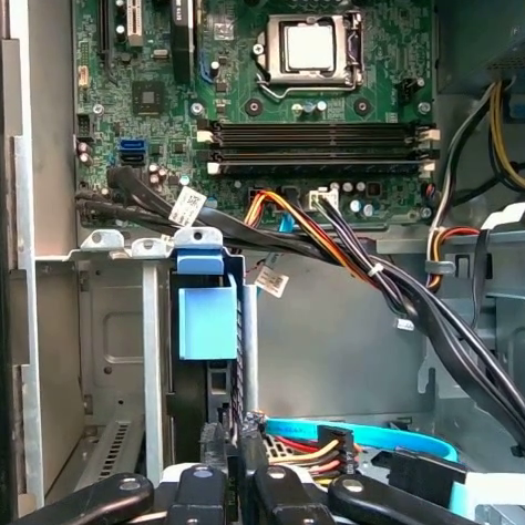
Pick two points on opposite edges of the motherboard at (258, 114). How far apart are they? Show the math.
Physical span ≈ 24.4 cm
Edges: (76, 114), (433, 114)
Apparent span = 433 - 76 = 357 px
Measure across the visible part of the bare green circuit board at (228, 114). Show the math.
Physical span ≈ 24.1 cm
Edges: (79, 114), (432, 114)
Apparent span = 432 - 79 = 353 px
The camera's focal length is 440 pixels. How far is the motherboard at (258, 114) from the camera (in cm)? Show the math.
Distance = focal length × physical span / apparent span = 440 × 24.4 / 357 = 30.1 cm
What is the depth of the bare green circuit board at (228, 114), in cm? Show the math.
Distance = focal length × physical span / apparent span = 440 × 24.1 / 353 = 30.0 cm
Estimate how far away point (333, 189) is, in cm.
28.9
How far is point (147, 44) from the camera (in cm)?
29.3
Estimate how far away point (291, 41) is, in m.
0.292
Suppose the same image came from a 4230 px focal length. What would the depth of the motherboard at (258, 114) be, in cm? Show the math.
Distance = focal length × physical span / apparent span = 4230 × 24.4 / 357 = 289.1 cm
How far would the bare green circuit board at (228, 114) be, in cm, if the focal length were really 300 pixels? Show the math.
Distance = focal length × physical span / apparent span = 300 × 24.1 / 353 = 20.5 cm
